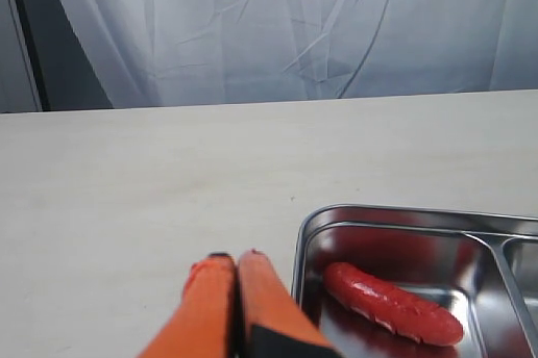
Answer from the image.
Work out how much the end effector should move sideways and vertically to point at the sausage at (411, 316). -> Aligning the claw with the sausage at (411, 316) in the gripper's own frame takes 11.6cm right and 14.5cm down.
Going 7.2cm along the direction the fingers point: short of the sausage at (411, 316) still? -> yes
